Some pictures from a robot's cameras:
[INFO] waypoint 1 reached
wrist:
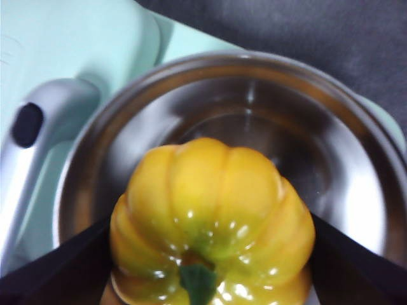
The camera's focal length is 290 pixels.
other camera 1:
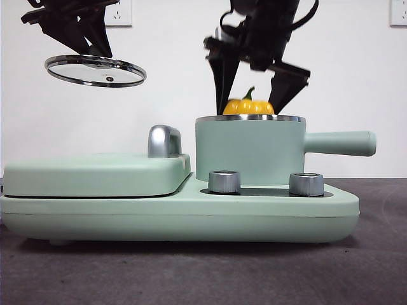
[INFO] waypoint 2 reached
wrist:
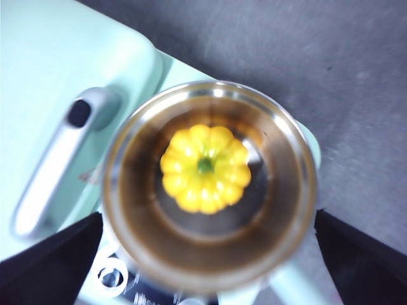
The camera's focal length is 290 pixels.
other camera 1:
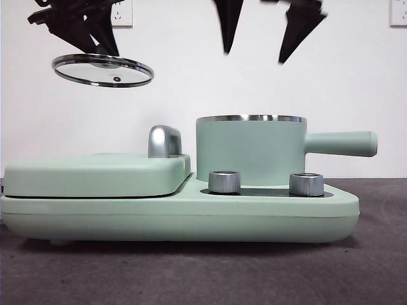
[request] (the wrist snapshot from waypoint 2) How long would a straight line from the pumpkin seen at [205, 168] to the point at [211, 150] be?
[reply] 1.5 cm
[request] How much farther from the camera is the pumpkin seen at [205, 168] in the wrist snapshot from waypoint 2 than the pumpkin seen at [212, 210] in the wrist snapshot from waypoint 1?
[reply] 15.5 cm
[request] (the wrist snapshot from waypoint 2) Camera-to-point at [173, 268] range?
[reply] 20.4 cm
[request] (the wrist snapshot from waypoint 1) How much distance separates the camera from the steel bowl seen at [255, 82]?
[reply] 14.8 cm
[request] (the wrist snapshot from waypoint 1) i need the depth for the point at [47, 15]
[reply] 17.5 cm
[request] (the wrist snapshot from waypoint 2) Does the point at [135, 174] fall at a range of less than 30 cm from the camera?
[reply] yes
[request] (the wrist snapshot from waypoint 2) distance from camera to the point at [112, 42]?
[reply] 25.1 cm
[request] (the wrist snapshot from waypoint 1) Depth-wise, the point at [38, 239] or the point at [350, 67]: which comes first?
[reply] the point at [38, 239]
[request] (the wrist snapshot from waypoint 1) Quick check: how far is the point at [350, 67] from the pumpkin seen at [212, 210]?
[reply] 20.8 cm
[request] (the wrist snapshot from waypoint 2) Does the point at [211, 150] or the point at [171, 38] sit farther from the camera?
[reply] the point at [171, 38]
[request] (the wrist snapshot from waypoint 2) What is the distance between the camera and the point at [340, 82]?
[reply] 34.0 cm
